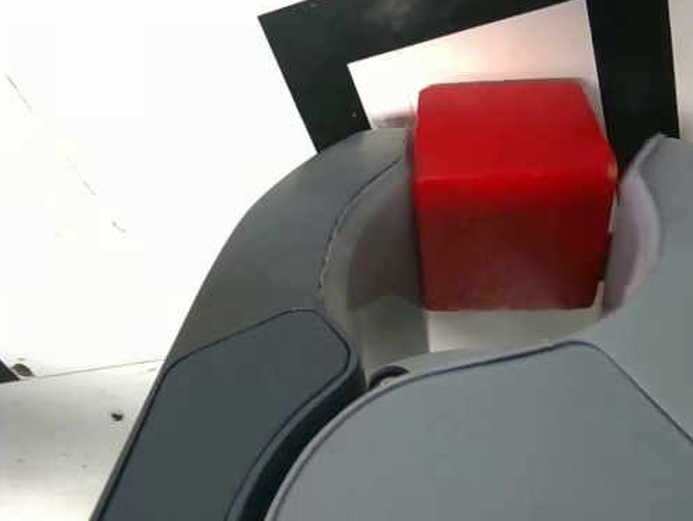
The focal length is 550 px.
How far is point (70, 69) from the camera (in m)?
0.153
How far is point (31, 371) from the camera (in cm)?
22.7
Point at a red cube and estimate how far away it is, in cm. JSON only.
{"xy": [512, 191], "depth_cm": 10.7}
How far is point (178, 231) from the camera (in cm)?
17.9
